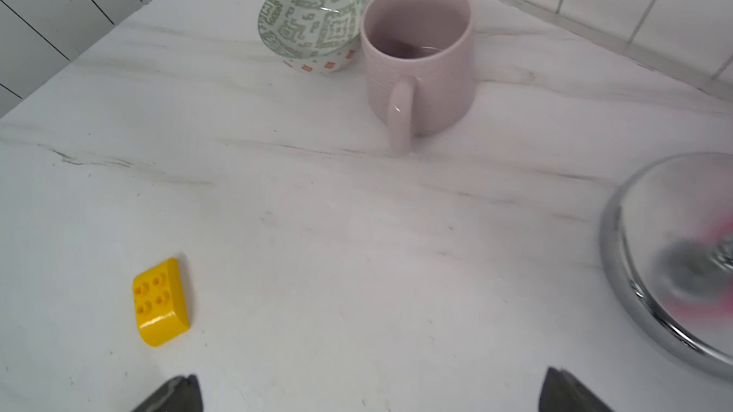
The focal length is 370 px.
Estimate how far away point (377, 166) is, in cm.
33.9
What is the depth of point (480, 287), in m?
0.282
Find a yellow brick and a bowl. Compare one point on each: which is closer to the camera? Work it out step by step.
Yellow brick: pixel (159, 300), depth ≈ 29.9 cm
Bowl: pixel (312, 12), depth ≈ 39.9 cm
Compare the depths: 29.9 < 39.9
Closer to the camera: yellow brick
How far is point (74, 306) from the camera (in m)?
0.328
